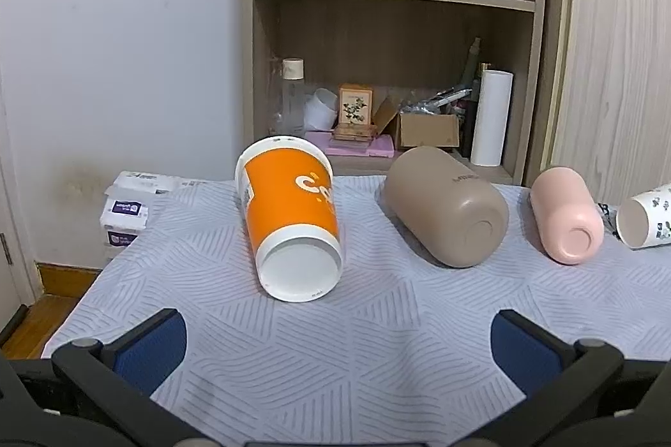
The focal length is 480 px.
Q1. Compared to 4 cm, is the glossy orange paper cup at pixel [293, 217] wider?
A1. yes

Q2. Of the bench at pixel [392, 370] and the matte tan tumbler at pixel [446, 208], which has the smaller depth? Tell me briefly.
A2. Should be the bench.

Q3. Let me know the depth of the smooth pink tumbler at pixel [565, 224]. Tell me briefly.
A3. 36.4 cm.

